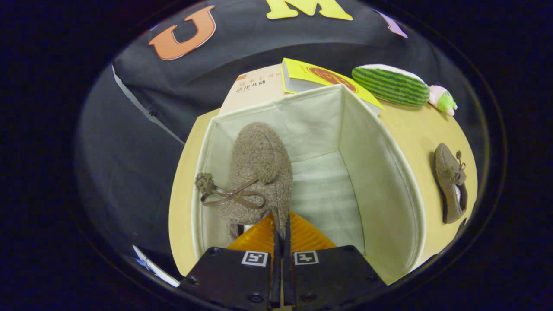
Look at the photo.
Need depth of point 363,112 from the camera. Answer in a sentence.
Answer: Looking through the camera, point 363,112 is about 0.125 m away.
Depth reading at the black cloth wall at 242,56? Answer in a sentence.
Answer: The camera's distance to the black cloth wall at 242,56 comes out to 0.372 m.
